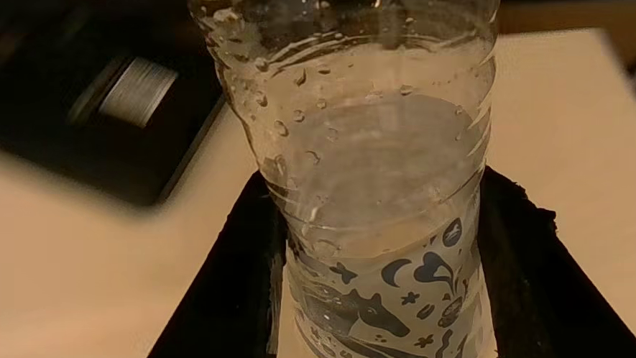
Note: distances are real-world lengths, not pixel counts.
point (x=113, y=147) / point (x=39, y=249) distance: 0.063 m
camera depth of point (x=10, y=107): 0.236 m
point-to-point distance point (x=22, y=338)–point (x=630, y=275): 0.343 m
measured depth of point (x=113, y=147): 0.231 m
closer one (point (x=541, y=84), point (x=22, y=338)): Point (x=22, y=338)
